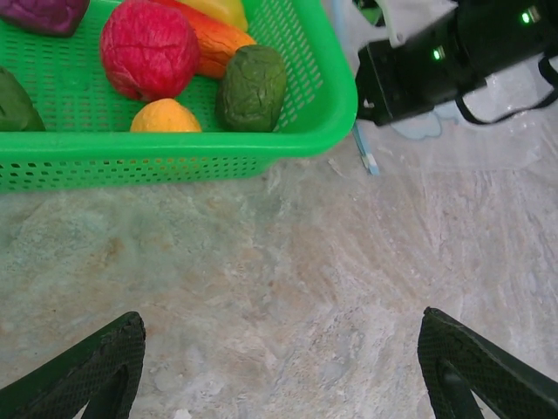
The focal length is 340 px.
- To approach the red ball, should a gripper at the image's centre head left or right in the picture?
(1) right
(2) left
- (2)
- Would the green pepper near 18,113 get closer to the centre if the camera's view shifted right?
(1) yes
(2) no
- (2)
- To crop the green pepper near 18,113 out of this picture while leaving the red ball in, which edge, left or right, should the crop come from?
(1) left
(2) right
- (1)
